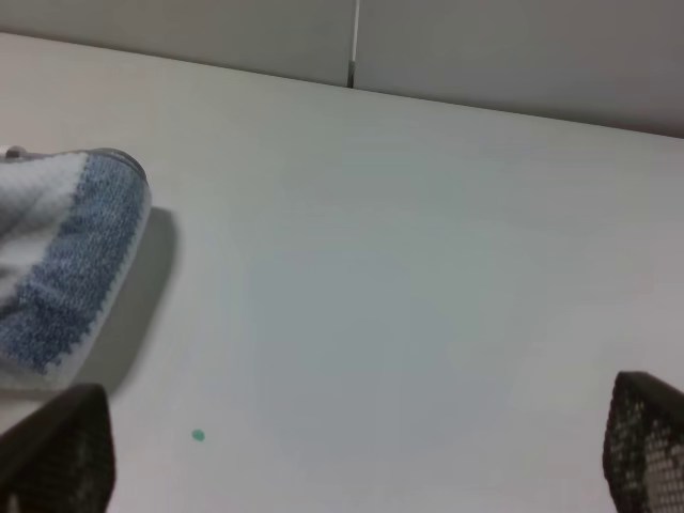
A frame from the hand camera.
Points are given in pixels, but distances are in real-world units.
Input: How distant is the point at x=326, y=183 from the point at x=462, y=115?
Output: 17.9 cm
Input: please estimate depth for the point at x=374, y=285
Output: 48.3 cm
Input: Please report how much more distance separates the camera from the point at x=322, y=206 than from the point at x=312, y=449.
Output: 14.7 cm
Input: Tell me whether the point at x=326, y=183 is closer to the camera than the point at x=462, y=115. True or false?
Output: true
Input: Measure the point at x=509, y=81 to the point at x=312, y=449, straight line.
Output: 46.3 cm
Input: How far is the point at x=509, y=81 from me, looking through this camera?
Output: 68.8 cm
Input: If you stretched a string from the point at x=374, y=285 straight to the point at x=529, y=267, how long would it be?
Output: 12.5 cm
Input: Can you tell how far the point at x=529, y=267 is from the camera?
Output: 50.8 cm
